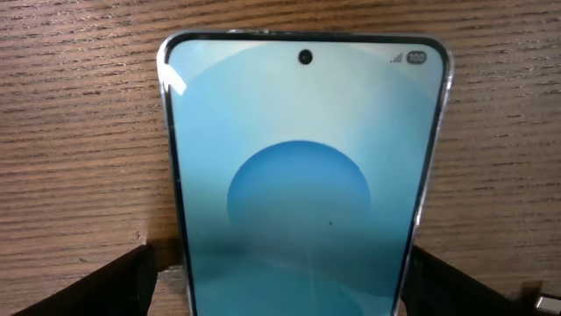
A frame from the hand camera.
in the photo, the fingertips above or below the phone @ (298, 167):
Below.
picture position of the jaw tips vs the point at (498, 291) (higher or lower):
Higher.
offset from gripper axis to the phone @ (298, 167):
Right by 0.6 centimeters / up by 3.6 centimeters.
